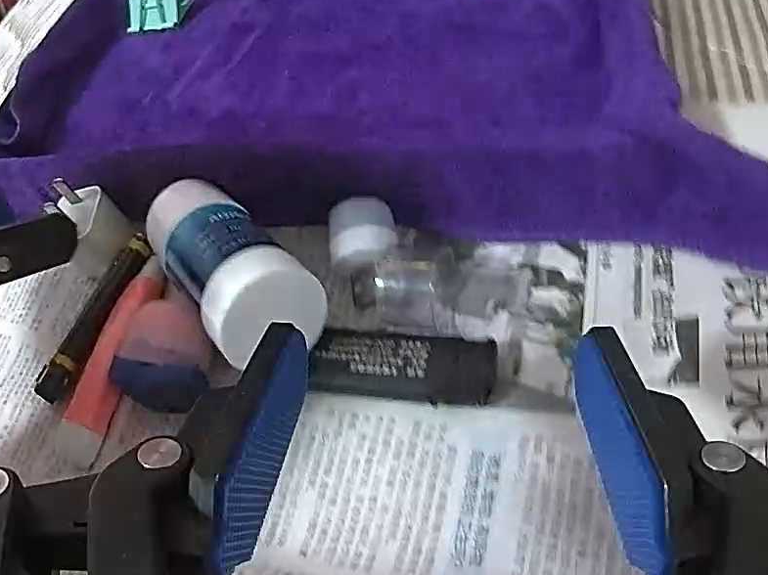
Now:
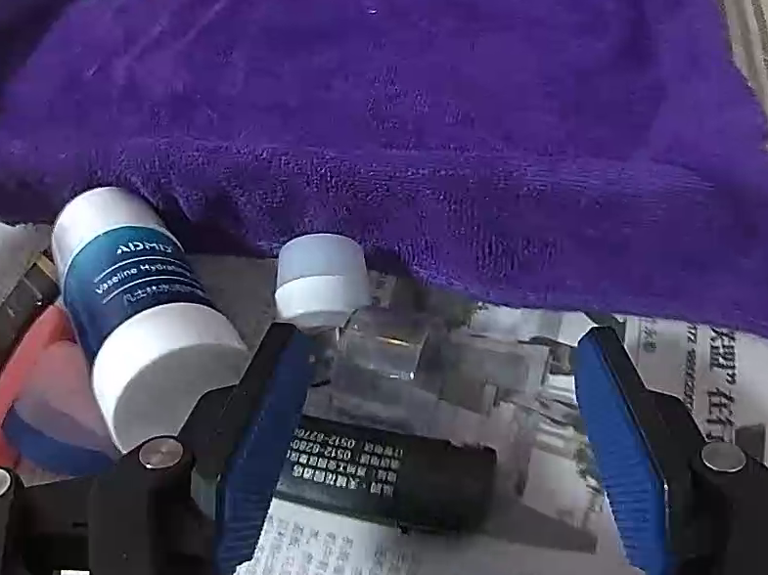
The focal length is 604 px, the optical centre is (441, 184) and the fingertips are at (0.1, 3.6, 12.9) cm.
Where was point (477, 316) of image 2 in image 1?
[478, 251]
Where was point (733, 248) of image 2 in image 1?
[668, 192]
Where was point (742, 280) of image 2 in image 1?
[675, 214]
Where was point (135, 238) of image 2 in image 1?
[216, 211]
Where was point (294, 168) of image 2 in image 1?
[332, 159]
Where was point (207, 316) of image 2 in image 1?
[281, 255]
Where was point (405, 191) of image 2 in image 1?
[417, 169]
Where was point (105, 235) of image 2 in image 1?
[192, 213]
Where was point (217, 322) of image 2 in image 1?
[289, 259]
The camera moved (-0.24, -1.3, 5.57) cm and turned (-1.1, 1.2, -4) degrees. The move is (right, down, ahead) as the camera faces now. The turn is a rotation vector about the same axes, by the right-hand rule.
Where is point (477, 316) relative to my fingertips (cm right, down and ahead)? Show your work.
In image 1: (478, 251)
Lens distortion: small
With the camera's turn undone = (478, 251) rotated by (1.1, -1.2, 4) degrees = (461, 241)
Shift in y = 241 − 316 = -75 px
Pixels from centre = 241 − 184 = 57 px
Depth = (focal length × move down − pixels from centre × move ahead) ÷ shift = (604 × (-1.3) − 57 × 5.57) ÷ (-75) = (-785.2 − 317.49) ÷ (-75) = -1102.69 ÷ (-75) = 14.7 cm
Right of the camera = (x − centre x) × depth ÷ focal length = (477 − 441) × 14.7 ÷ 604 = 0.9 cm
Down from the camera = (y − centre y) × depth ÷ focal length = (316 − 184) × 14.7 ÷ 604 = 3.2 cm
From the fingertips = (right, down, depth) − fingertips = (0.9, 3.2, 14.7) − (0.1, 3.6, 12.9) = (0.8, -0.4, 1.8) cm
Between the fingers? no
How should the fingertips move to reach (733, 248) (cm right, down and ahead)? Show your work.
In image 1: (668, 192)
Lens distortion: too large to triangulate
Estimated depth ≈ 11.9 cm
Right of the camera ≈ 6.3 cm
Down from the camera ≈ 1.4 cm
From the fingertips = (right, down, depth) − fingertips = (6.3, 1.4, 11.9) − (0.1, 3.6, 12.9) = (6.2, -2.2, -1.0) cm
Between the fingers? no
